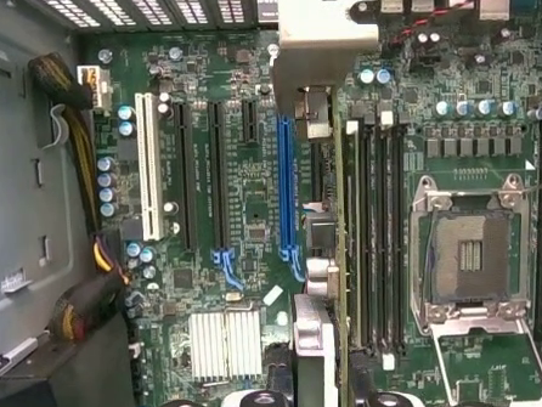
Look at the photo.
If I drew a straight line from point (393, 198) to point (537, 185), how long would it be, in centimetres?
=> 9 centimetres.
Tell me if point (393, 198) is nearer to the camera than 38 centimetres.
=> Yes.
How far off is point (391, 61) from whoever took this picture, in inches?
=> 12 inches.
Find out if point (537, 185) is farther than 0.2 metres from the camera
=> Yes.
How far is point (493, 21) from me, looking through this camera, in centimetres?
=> 26 centimetres.
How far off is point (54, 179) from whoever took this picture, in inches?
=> 10 inches.
